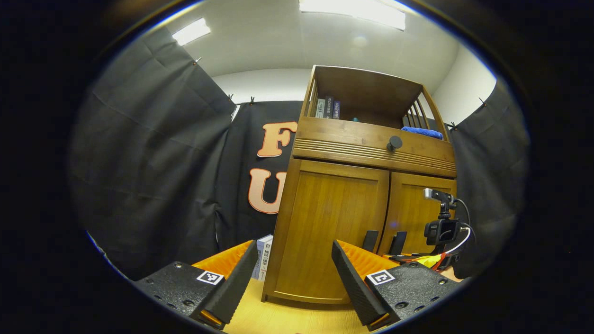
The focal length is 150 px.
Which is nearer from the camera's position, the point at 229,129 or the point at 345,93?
the point at 345,93

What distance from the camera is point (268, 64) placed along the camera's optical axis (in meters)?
1.81

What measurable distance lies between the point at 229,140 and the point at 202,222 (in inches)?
28.02

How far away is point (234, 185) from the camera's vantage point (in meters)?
1.02

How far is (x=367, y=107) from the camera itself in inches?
32.69

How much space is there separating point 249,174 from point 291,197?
0.73 metres

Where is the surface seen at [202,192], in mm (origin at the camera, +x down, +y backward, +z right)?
(192, -857, -624)

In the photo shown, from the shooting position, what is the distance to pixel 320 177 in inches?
15.01

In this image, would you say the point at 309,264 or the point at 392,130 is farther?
the point at 392,130

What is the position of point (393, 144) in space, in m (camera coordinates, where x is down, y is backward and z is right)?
(-0.069, -0.340, 0.255)

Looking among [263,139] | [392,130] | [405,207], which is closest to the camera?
[405,207]

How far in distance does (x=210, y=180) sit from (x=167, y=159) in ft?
1.16

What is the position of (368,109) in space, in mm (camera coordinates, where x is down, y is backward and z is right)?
(-424, -837, 463)

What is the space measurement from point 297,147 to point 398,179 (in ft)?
0.98

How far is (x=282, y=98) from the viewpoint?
4.152ft

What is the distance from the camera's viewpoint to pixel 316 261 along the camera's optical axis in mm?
317

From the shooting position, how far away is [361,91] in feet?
2.35

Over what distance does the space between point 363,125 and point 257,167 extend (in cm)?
78.4

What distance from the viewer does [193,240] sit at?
0.71 meters

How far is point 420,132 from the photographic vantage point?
1.266 ft

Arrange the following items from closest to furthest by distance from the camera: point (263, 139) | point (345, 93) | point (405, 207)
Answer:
point (405, 207) → point (345, 93) → point (263, 139)

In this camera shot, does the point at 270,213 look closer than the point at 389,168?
No

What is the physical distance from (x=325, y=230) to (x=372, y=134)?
326 mm
